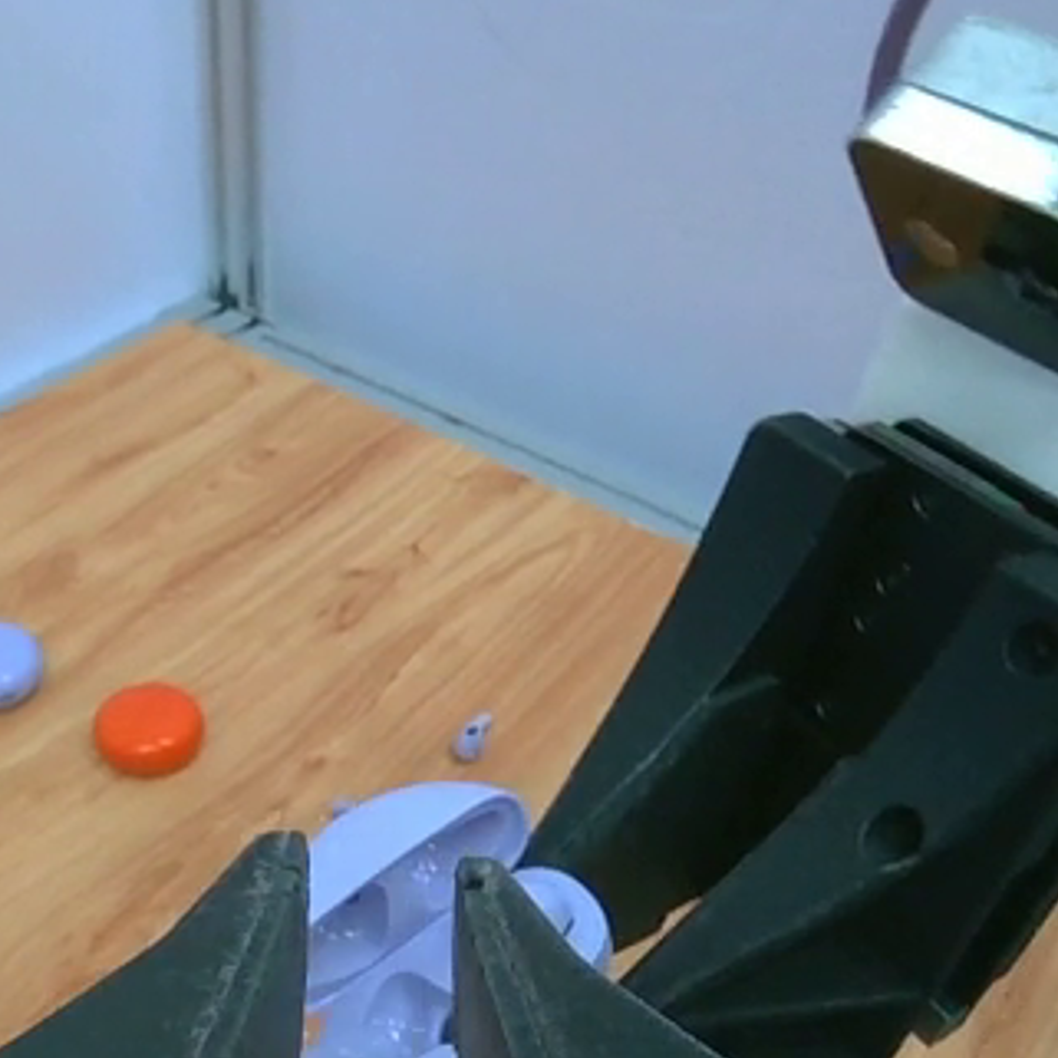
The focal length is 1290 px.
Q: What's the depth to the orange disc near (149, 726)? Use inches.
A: Seen from the camera, the orange disc near (149, 726) lies at a depth of 22.6 in.
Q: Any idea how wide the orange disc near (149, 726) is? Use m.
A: The real width of the orange disc near (149, 726) is roughly 0.048 m.
